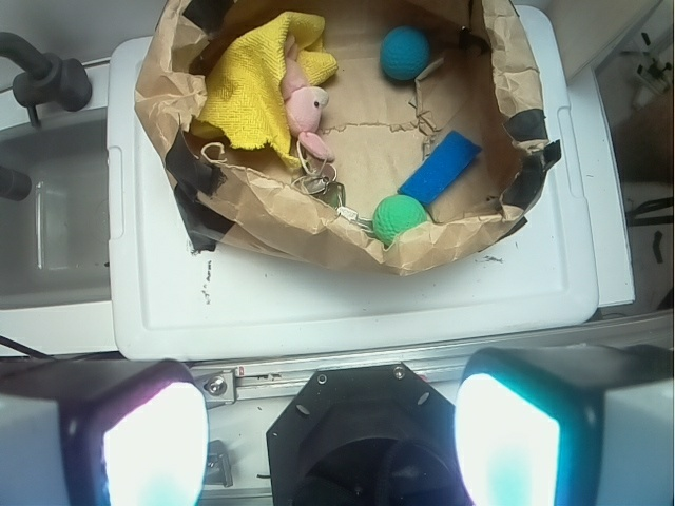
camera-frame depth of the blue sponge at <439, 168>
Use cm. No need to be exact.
28
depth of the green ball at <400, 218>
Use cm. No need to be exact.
26
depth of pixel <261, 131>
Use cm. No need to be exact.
27
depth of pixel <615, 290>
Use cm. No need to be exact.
28
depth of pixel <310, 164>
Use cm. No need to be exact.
28
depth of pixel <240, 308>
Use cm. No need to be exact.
28
